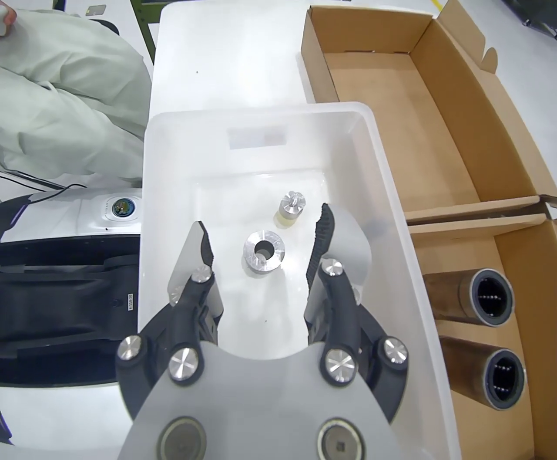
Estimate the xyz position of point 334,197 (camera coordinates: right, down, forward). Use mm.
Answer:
(73, -29, 250)

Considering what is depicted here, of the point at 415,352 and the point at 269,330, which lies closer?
the point at 415,352

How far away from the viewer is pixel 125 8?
120.5cm

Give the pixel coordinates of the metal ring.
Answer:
[263,252]

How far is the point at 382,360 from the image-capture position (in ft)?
0.211

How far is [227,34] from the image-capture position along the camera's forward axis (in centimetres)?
34.5

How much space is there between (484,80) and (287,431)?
1.442ft

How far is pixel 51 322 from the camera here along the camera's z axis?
17.20 inches

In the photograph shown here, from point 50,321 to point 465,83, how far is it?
91.5cm

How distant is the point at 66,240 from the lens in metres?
0.452

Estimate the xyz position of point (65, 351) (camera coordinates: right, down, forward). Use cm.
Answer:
(-49.8, 31.1, 45.0)

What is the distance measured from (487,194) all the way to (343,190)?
21.9 cm

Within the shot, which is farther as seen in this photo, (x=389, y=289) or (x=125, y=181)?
(x=125, y=181)

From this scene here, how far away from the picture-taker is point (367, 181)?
0.589 ft

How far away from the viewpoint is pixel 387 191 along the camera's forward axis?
159 mm

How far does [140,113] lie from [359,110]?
21.94 inches

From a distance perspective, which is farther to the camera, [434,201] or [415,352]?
[434,201]

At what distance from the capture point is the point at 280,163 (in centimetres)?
25.4
